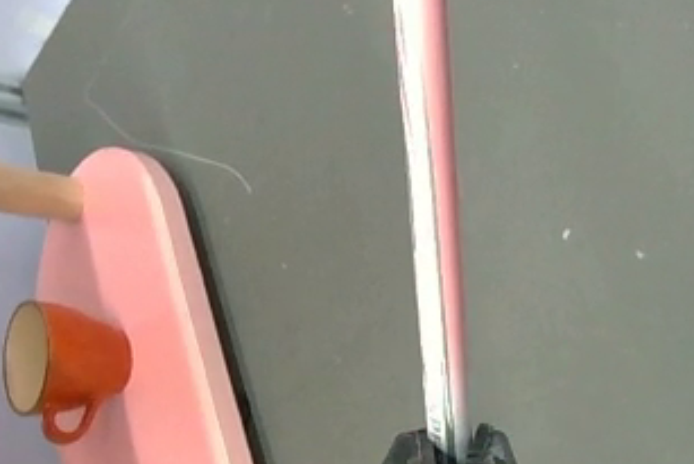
Input: Could you tell me the width of the orange cup at pixel 57,370?
Output: 2.7 in.
Input: camera to the orange cup at pixel 57,370 distance pls
Output: 19.1 in.
